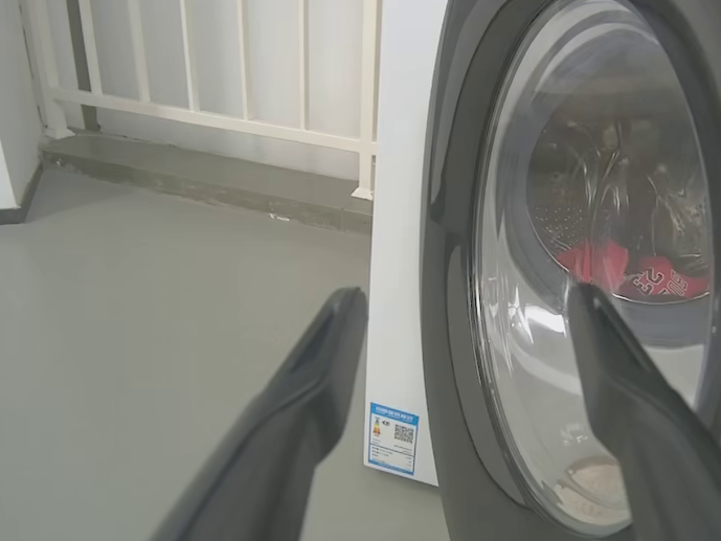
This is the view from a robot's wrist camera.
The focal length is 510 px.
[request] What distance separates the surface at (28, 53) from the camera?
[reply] 152.6 centimeters
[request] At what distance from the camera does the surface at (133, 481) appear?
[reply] 76.4 centimeters
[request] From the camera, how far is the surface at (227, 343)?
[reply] 105.8 centimeters
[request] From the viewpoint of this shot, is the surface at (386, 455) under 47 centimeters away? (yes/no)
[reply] No
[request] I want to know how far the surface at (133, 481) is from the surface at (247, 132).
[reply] 91.9 centimeters
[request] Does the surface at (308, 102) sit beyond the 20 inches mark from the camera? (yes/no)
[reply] Yes
